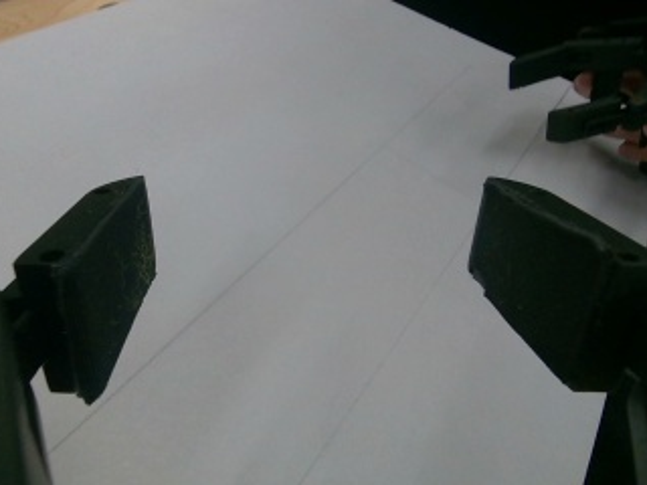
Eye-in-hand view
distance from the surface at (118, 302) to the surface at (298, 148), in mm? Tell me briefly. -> roughly 266 millimetres
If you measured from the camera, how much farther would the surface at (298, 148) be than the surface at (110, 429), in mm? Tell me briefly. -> Something like 147 millimetres.
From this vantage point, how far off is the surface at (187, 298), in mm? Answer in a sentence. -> That's 238 millimetres.
